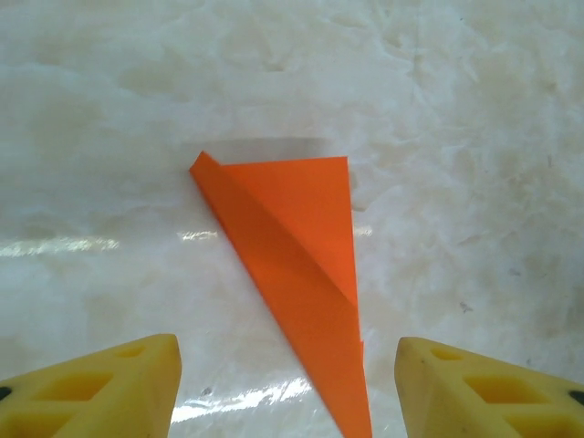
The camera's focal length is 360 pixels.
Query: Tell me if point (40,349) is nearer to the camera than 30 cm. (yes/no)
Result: yes
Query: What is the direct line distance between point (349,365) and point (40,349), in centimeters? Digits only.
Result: 15.4
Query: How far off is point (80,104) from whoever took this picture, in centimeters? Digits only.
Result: 16.6
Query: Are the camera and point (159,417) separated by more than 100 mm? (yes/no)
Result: no
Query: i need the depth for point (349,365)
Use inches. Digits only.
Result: 8.0
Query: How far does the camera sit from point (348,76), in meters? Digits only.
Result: 0.217
